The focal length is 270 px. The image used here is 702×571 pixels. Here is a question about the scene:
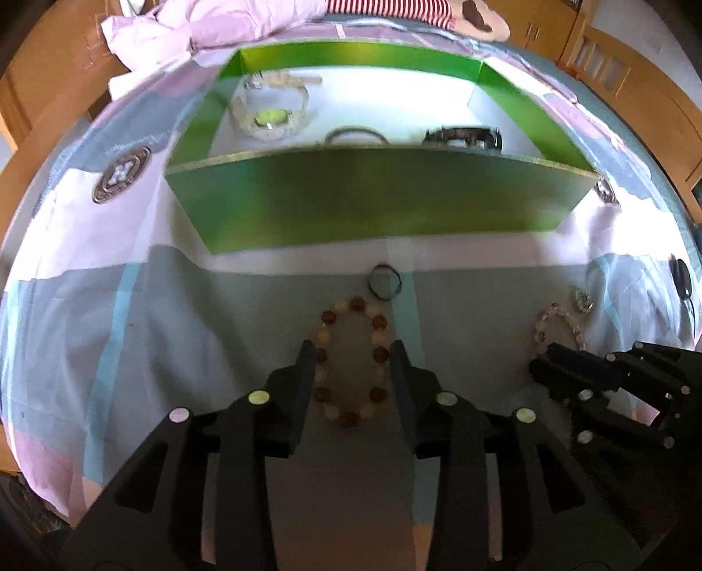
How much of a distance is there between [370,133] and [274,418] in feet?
0.747

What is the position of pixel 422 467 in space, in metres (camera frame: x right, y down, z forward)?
(0.036, 0.095, 0.109)

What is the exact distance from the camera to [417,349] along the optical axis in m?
0.138

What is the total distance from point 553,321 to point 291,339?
0.175m

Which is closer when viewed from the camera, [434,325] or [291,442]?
[291,442]

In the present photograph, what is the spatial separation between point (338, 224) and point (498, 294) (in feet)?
0.359

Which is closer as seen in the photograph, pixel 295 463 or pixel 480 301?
pixel 295 463

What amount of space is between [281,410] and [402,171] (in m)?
0.108

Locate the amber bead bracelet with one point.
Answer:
(351,360)

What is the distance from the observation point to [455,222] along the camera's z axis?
16.0cm

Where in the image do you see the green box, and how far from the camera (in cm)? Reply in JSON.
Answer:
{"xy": [377, 206], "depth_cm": 13.6}

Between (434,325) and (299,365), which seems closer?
(299,365)

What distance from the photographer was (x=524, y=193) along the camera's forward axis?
0.137 meters

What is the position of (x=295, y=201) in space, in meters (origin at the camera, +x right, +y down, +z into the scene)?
(-0.027, -0.037, 0.124)

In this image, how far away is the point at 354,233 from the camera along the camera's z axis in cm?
15.6

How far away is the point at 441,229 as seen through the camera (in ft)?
0.541

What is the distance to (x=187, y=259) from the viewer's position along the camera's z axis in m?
0.139

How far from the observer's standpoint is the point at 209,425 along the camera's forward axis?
0.228 feet

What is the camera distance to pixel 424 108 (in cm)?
25.0
